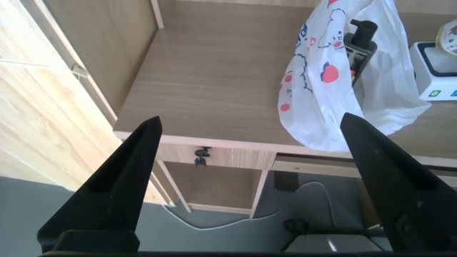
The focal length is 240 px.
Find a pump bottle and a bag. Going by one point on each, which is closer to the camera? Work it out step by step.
Pump bottle: at (359, 43), depth ~ 43.2 cm
Bag: at (321, 86), depth ~ 35.9 cm
Compare the depths: 35.9 < 43.2
Closer to the camera: bag
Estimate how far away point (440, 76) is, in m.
0.457
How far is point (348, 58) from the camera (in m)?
0.459
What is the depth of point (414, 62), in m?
0.491
